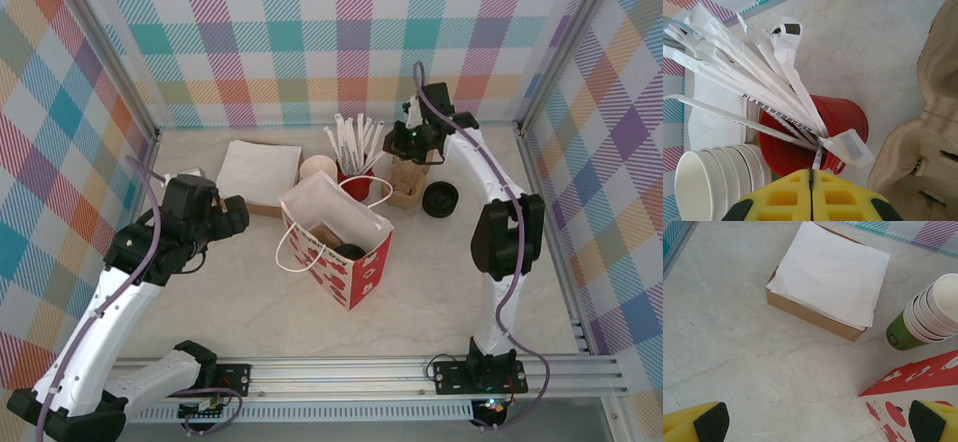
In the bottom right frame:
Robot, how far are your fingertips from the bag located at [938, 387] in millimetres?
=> 140
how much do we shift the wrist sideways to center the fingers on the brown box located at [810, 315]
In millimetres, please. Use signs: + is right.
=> -13
